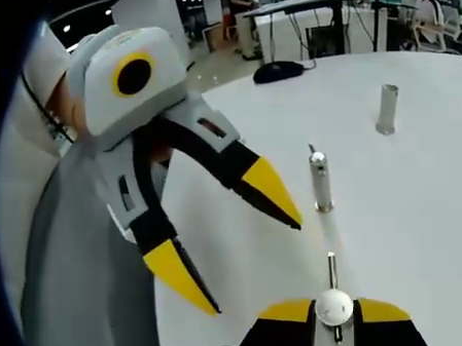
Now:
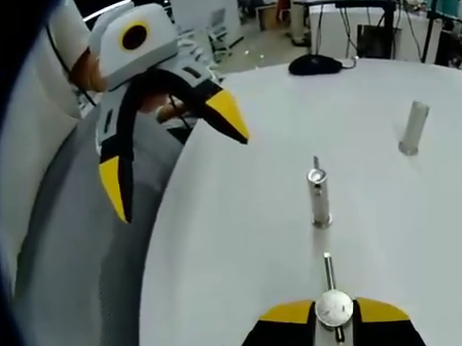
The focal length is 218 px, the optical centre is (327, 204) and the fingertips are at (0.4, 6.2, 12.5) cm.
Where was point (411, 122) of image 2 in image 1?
[383, 104]
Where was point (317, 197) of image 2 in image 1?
[321, 179]
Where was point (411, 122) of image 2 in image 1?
[383, 105]
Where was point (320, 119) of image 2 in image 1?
[296, 118]
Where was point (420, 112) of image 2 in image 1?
[390, 94]
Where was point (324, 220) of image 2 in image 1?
[327, 203]
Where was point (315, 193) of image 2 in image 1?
[319, 175]
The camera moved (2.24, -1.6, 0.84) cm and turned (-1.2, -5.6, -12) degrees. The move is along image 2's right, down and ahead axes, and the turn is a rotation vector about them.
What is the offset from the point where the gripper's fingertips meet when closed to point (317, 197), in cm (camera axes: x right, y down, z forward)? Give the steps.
In image 1: (321, 179)
Lens distortion: small
Without the rotation = (321, 179) rotated by (1.2, 5.6, 12) degrees = (348, 176)
Shift in x = 348 - 317 = 31 px
Pixels from centre = 348 - 327 = 21 px
Depth = (focal length · move right - pixels from centre · move ahead) / shift = (218 · 2.24 - 21 · 0.84) / 31 = (488.32 - 17.64) / 31 = 470.68 / 31 = 15.2 cm
Right of the camera = (x - centre x) · depth / focal length = (317 - 327) · 15.2 / 218 = -0.7 cm
Down from the camera = (y - centre y) · depth / focal length = (197 - 204) · 15.2 / 218 = -0.5 cm
Offset = (right, down, depth) - fingertips = (-0.7, -0.5, 15.2) - (0.4, 6.2, 12.5) = (-1.1, -6.7, 2.7) cm
Between the fingers? no
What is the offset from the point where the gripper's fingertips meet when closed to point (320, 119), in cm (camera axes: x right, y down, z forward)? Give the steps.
In image 1: (296, 118)
Lens distortion: small
Without the rotation = (296, 118) rotated by (1.2, 5.6, 12) degrees = (336, 111)
Shift in x = 336 - 320 = 16 px
Pixels from centre = 336 - 327 = 9 px
Depth = (focal length · move right - pixels from centre · move ahead) / shift = (218 · 2.24 - 9 · 0.84) / 16 = (488.32 - 7.56) / 16 = 480.76 / 16 = 30.0 cm
Right of the camera ≈ -1.1 cm
Down from the camera ≈ -12.3 cm
Offset = (right, down, depth) - fingertips = (-1.1, -12.3, 30.0) - (0.4, 6.2, 12.5) = (-1.5, -18.5, 17.5) cm
Between the fingers? no
